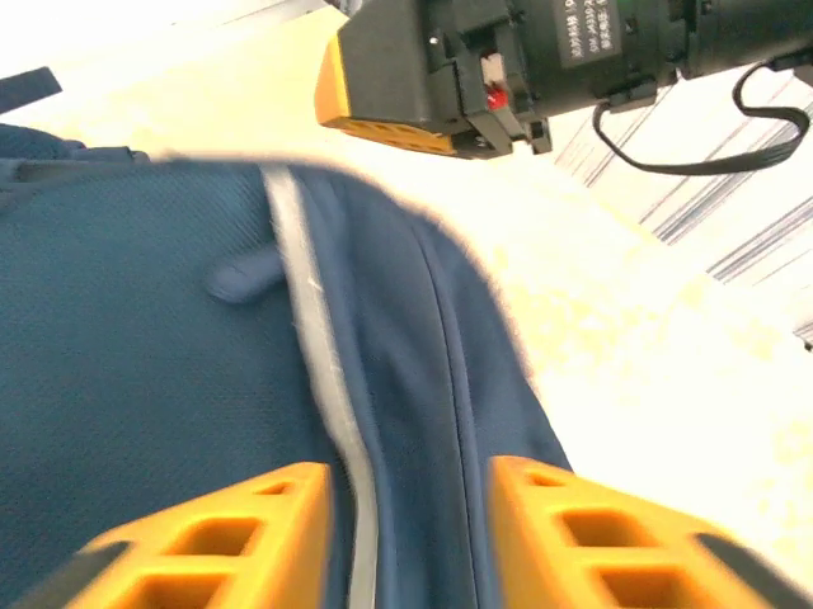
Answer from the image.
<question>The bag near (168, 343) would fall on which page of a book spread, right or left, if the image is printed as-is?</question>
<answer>left</answer>
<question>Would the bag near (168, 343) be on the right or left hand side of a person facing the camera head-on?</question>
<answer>right</answer>
